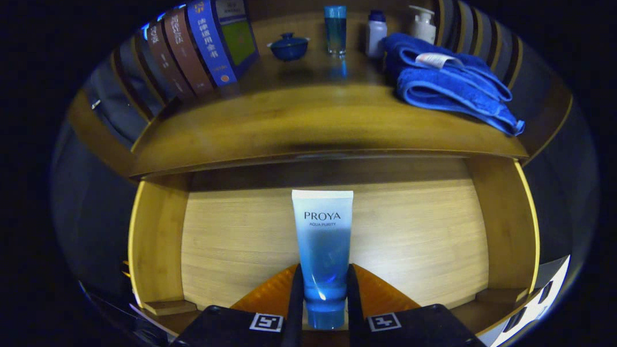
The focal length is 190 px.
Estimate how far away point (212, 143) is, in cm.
15.6
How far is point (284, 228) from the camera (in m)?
0.229
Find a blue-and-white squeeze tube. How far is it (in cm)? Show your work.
Position in the image: (322, 250)
Edges: (299, 259), (349, 260)
Size in the image = √((349 - 299)² + (260 - 259)²) = 50 px
Physical size ≈ 3.4 cm
Distance = focal length × physical size / size in the image = 190 × 3.4 / 50 = 12.9 cm
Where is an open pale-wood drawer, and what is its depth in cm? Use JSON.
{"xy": [230, 238], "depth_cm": 22.5}
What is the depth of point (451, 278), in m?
0.188
